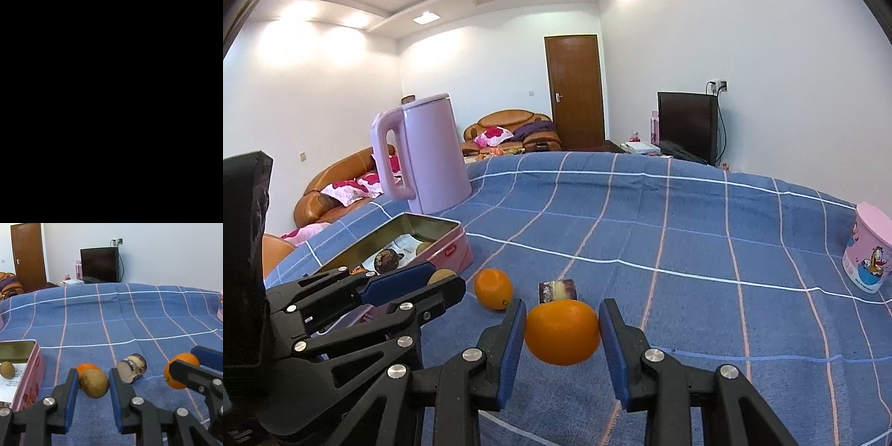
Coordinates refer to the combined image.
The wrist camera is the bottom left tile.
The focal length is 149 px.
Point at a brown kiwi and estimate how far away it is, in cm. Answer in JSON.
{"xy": [94, 383], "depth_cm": 11.3}
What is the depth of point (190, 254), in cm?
87.5
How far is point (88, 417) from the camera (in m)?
0.15
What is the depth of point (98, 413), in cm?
15.6
